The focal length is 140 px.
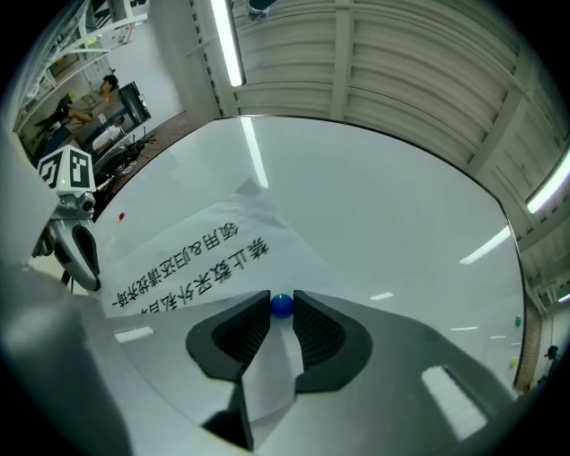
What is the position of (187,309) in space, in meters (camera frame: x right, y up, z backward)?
(-0.104, -0.087, -0.114)

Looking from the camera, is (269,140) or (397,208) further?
(269,140)

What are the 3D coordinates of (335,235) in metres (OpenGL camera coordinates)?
(0.051, -0.008, -0.132)

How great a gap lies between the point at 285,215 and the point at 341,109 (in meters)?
1.507

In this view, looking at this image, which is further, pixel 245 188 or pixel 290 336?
pixel 245 188

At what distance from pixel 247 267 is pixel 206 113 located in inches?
105.81

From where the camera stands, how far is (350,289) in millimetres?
103

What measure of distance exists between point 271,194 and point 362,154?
18.6cm

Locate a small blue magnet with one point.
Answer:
(282, 305)

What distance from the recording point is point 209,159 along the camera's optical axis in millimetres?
257

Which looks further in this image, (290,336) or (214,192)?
(214,192)

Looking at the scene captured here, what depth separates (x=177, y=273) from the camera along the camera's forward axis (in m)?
0.125

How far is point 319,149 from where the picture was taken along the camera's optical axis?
22.7 cm

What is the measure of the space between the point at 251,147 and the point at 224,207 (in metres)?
0.171

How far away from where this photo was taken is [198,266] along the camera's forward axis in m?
0.132

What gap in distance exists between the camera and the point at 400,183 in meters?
0.165

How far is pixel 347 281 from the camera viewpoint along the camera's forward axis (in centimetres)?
10.7

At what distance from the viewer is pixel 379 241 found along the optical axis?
123mm
